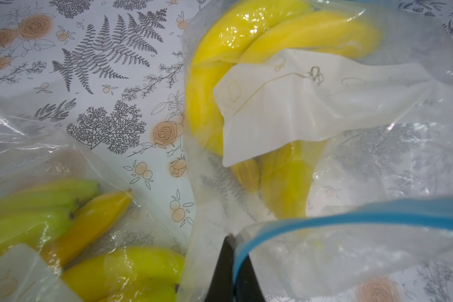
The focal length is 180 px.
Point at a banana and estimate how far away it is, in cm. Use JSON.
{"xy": [105, 273], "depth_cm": 13.1}
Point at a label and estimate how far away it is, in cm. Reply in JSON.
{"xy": [30, 273], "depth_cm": 9.8}
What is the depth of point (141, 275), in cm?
13.2
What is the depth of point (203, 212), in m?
0.18
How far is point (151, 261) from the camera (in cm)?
13.9
